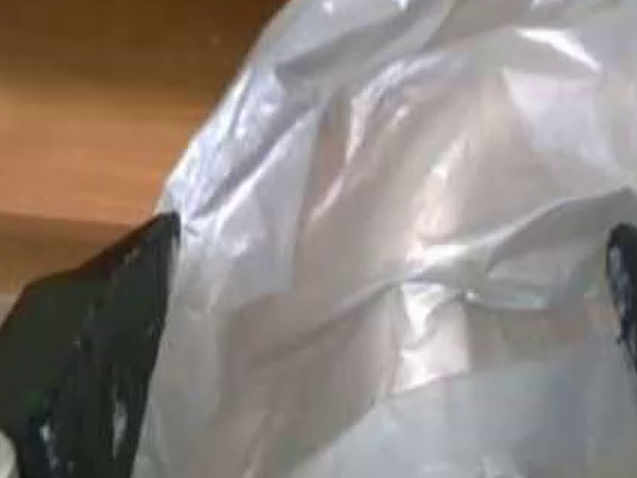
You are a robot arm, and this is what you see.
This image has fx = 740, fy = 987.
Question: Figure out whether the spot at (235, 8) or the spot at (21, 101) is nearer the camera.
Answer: the spot at (21, 101)

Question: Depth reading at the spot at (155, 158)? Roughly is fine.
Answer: about 16 inches

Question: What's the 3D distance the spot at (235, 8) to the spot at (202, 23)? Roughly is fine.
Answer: about 1 inch

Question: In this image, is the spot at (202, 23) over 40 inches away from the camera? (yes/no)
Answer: no

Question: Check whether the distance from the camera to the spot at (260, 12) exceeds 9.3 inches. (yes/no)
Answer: yes

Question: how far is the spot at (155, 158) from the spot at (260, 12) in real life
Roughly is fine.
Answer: about 5 inches

